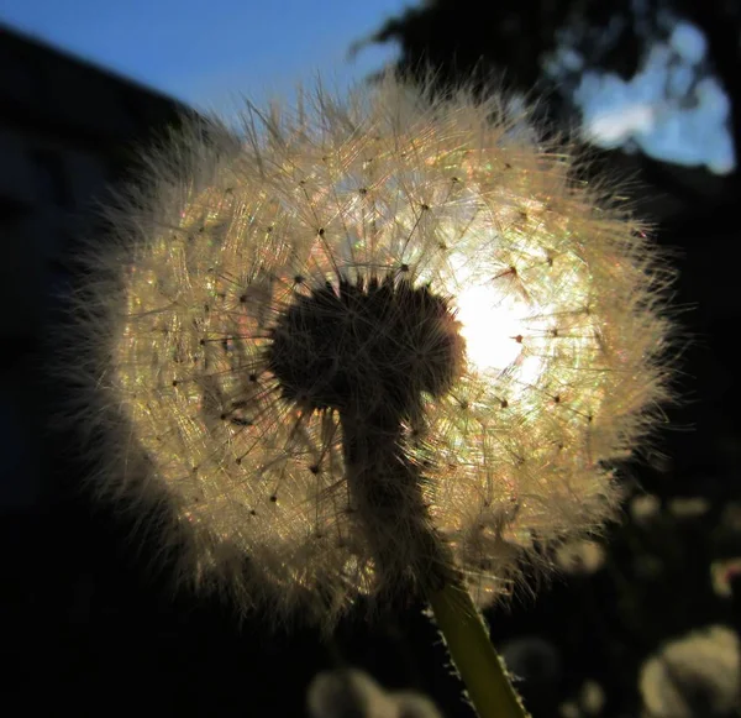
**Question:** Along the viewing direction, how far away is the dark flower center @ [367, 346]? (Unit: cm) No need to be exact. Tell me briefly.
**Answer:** In this image, the depth of the dark flower center @ [367, 346] is roughly 9cm.

